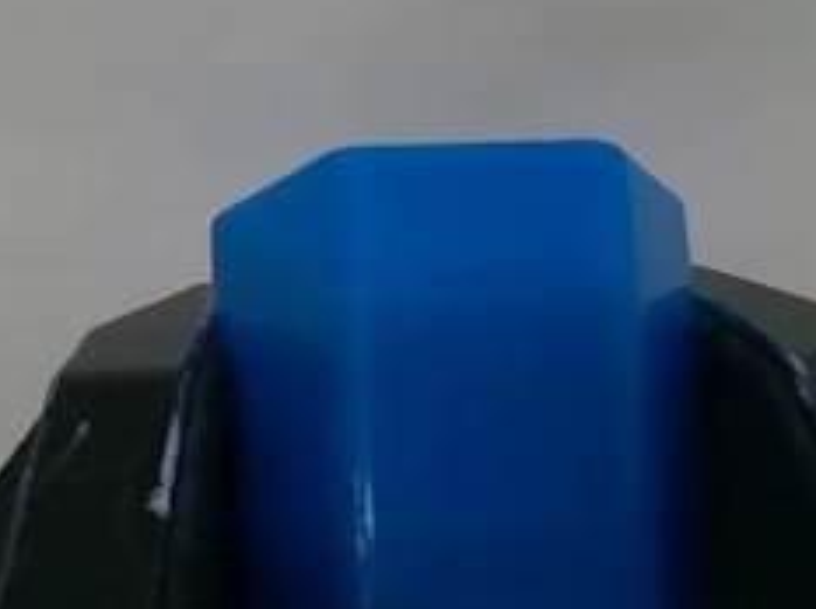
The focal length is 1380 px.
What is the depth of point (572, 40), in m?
0.109
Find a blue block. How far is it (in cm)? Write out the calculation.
Position in the image: (453, 320)
Edge pixels: (233, 413), (691, 399)
Apparent size = √((691 - 233)² + (413 - 399)²) = 458 px
Actual size ≈ 2.8 cm
Distance = focal length · actual size / apparent size = 1380 · 2.8 / 458 = 8.4 cm
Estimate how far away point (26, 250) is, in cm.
10.4
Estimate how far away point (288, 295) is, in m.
0.083
